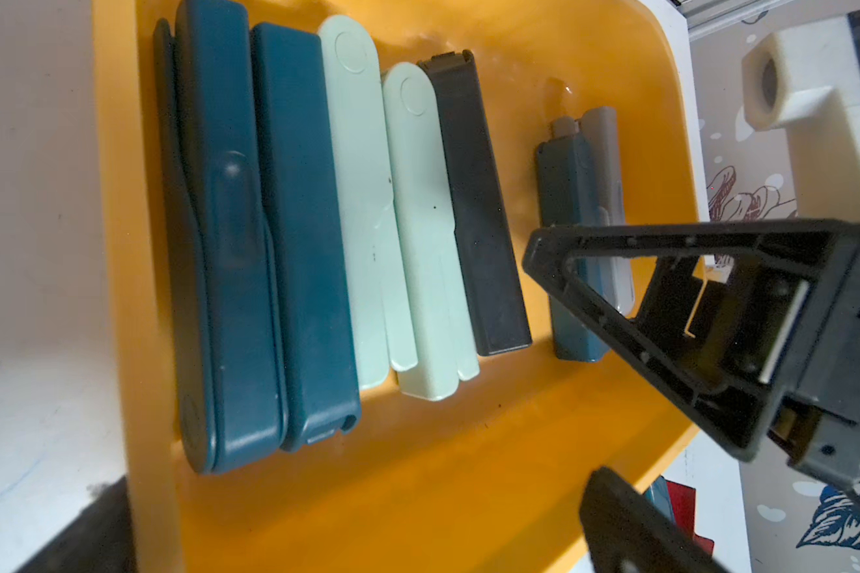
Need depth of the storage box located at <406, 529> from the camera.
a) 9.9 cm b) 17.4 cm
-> b) 17.4 cm
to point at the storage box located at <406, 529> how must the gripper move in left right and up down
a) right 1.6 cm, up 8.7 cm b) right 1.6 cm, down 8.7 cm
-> b) right 1.6 cm, down 8.7 cm
